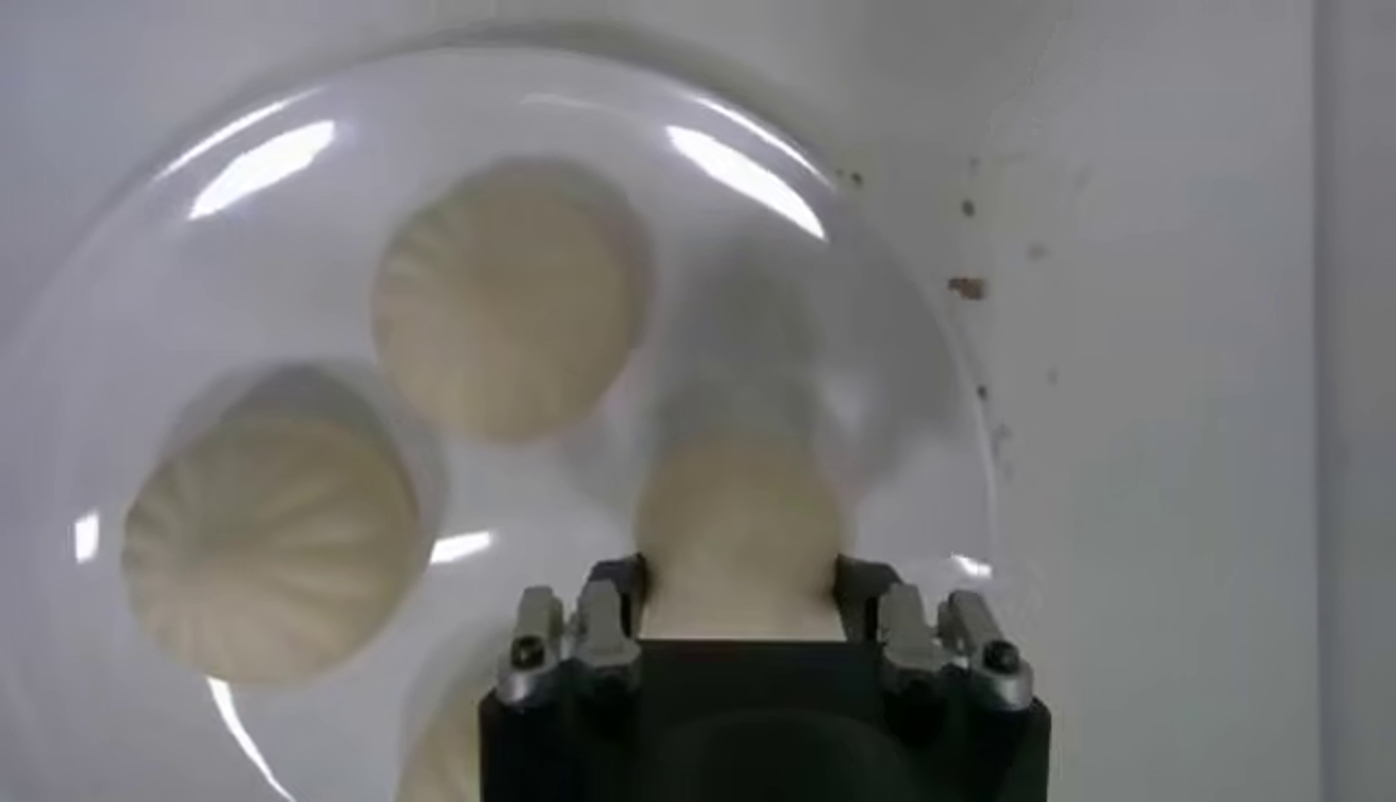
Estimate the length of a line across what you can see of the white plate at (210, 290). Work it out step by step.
True span ~ 20.1 cm
Edges: (302, 88), (501, 630)
Span in pixels = sqrt((501 - 302)**2 + (630 - 88)**2) = 577 px
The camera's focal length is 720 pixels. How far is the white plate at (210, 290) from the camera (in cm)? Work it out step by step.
Depth = focal length * true span / span in pixels = 720 * 20.1 / 577 = 25.1 cm
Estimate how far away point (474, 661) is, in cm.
26.4
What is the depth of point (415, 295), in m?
0.236
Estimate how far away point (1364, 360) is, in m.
0.287
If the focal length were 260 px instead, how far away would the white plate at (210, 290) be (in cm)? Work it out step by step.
Depth = focal length * true span / span in pixels = 260 * 20.1 / 577 = 9.1 cm
